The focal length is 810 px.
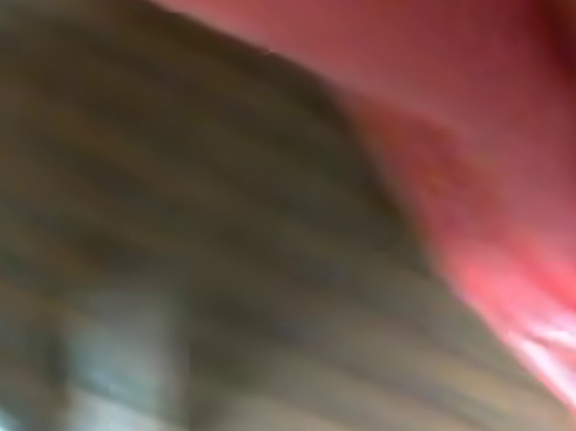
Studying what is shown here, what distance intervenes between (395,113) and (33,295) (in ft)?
0.151

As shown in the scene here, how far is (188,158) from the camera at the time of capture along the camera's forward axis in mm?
94

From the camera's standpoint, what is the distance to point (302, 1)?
8.4 cm

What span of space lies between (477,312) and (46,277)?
0.056 m

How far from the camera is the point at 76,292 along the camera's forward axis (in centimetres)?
9.4

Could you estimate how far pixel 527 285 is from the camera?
107mm

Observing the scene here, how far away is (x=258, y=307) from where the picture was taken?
103 millimetres

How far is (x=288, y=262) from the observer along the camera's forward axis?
102mm

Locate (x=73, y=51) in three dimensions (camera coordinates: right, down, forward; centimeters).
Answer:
(-2.3, -1.8, 8.6)

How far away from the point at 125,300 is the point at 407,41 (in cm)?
4.3

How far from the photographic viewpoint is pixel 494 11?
0.290 feet

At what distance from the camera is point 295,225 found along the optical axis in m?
0.101

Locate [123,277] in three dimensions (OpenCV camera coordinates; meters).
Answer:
(-0.020, 0.007, 0.096)

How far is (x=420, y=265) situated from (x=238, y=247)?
2.4 cm

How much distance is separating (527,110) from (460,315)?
31 mm

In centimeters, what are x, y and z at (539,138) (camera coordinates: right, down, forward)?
(2.6, -0.8, 9.4)

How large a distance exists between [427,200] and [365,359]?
23 mm

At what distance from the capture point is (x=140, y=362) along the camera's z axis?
0.100 meters
